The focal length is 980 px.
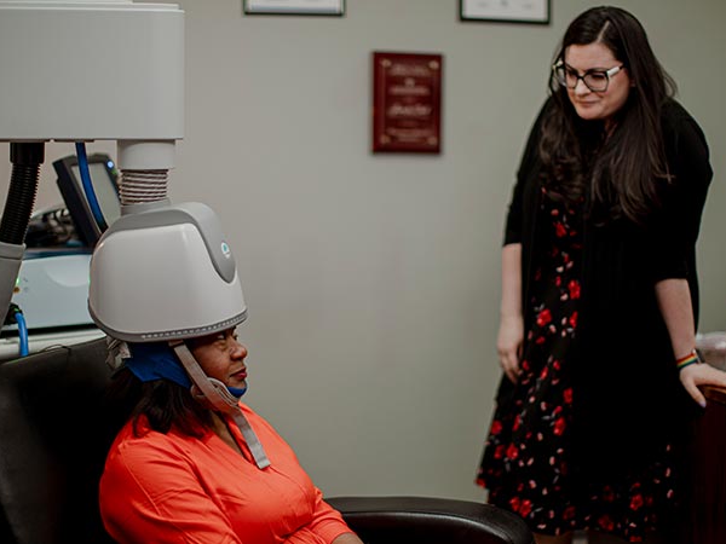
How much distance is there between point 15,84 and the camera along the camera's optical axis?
4.36ft

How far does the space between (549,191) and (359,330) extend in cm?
81

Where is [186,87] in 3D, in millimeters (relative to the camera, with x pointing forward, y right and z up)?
(2653, -476, 499)

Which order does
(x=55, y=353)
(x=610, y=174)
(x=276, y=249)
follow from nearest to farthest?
(x=55, y=353) → (x=610, y=174) → (x=276, y=249)

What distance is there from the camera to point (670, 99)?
226 centimetres

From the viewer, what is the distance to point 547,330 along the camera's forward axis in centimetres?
233

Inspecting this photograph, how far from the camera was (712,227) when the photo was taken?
3056 millimetres

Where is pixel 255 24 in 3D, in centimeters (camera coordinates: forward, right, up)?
(269, -29, 68)

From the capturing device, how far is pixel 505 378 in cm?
243

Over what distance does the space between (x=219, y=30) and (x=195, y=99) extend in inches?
7.8

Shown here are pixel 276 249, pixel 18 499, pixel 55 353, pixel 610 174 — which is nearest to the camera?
pixel 18 499

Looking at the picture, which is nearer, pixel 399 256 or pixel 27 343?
pixel 27 343

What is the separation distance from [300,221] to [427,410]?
678 millimetres

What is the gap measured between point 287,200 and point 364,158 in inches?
9.9

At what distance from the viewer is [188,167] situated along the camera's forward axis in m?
2.68

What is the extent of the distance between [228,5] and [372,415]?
4.03 feet

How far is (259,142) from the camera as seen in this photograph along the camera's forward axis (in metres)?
2.73

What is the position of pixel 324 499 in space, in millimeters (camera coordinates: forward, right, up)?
(1815, -71, -422)

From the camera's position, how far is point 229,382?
1493 millimetres

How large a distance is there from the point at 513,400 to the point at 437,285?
59cm

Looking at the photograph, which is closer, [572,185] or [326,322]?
[572,185]

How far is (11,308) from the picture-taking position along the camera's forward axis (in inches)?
72.7

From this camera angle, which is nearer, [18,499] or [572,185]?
[18,499]
